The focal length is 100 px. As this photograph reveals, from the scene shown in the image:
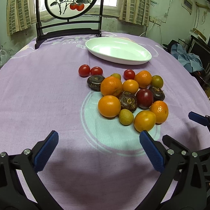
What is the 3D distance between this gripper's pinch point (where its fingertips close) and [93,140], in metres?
0.03

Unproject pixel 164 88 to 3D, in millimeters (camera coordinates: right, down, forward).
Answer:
(177, -48, 251)

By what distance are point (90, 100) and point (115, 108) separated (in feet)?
0.19

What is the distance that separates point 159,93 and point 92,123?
158 millimetres

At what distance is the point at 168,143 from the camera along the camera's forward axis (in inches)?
4.68

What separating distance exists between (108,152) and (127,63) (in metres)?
0.24

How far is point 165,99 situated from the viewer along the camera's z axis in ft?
0.73

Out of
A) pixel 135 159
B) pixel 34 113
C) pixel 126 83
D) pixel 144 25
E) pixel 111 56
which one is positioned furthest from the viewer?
pixel 144 25

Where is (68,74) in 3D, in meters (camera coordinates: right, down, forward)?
(-0.093, -0.077, 0.233)

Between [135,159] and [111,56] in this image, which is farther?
[111,56]

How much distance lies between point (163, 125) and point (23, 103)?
11.92 inches

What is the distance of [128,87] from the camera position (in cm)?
19.8

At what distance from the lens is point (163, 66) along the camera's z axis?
1.092 feet

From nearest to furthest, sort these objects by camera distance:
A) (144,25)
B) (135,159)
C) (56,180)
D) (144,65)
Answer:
(56,180), (135,159), (144,65), (144,25)

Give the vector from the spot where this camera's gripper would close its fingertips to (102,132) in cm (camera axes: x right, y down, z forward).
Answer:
(0.5, 1.4, 2.5)

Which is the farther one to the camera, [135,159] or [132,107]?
[132,107]

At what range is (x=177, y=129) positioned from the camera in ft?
0.56

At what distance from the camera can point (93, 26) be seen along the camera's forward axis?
2.774 ft

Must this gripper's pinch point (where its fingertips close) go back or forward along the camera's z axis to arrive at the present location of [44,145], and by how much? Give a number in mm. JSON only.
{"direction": "back", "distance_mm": 58}

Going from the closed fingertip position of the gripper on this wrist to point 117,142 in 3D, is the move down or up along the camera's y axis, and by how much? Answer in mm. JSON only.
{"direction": "down", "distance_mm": 28}

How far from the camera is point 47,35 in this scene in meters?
0.38

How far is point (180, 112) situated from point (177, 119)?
0.03 meters

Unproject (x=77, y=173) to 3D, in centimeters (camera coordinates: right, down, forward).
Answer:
(-3.7, 9.6, 11.1)

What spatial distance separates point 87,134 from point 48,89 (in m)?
0.14

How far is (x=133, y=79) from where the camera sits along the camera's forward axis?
0.785 ft

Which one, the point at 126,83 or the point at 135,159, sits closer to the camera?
the point at 135,159

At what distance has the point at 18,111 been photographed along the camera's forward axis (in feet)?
0.49
